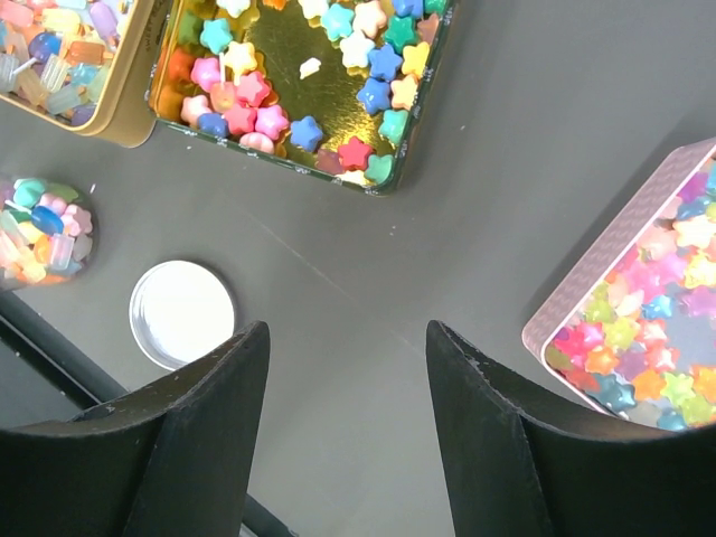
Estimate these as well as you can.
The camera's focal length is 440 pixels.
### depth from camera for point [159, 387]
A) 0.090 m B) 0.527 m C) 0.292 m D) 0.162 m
A)

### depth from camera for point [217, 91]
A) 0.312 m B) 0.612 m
A)

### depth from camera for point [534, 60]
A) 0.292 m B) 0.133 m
A)

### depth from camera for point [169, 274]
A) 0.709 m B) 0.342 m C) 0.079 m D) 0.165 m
B)

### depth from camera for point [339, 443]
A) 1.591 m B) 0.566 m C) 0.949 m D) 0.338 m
D)

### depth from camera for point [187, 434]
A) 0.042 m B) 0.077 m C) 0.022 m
B)

